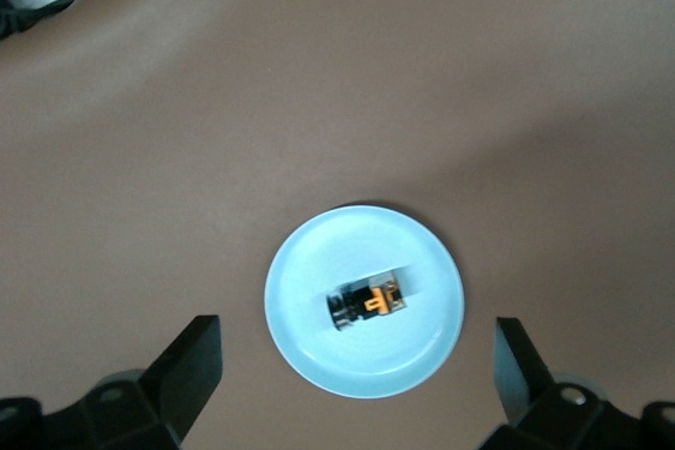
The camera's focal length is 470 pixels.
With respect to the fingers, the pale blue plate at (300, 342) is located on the left.
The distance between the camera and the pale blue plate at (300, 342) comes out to forty-five centimetres.
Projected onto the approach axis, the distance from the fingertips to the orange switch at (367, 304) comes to twenty-four centimetres.
